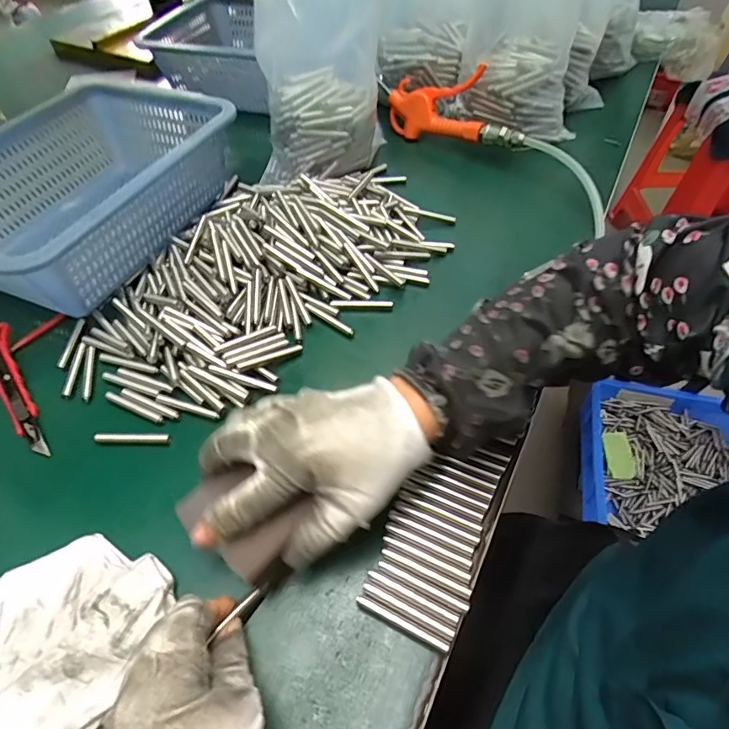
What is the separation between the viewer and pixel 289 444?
273 mm

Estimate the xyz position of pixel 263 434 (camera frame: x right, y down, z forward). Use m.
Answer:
(-0.060, 0.041, 0.278)

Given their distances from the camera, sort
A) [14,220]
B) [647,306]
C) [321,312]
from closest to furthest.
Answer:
[647,306]
[321,312]
[14,220]

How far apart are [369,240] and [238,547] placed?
32.1 centimetres

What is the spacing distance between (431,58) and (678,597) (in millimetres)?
670

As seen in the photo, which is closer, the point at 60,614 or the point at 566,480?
the point at 60,614

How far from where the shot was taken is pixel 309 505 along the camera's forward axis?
26.9 centimetres

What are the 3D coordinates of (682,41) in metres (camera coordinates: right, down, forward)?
(0.497, -0.505, 0.739)

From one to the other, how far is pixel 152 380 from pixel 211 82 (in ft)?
1.708

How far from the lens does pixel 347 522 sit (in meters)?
0.265

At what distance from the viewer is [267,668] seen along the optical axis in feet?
0.886

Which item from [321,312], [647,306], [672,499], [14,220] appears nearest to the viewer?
[647,306]

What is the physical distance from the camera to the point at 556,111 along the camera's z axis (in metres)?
0.618

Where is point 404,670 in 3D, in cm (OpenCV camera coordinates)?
(2.2, 17.1, 26.4)

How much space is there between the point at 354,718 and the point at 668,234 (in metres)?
0.317

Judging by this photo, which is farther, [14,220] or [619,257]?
[14,220]

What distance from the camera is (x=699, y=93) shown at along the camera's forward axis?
55.80 inches

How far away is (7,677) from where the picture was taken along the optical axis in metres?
0.266

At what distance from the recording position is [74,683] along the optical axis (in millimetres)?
263

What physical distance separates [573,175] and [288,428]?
449mm

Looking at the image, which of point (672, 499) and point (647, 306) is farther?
point (672, 499)

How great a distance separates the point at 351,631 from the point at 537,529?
0.288 m

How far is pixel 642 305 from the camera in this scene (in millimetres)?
265
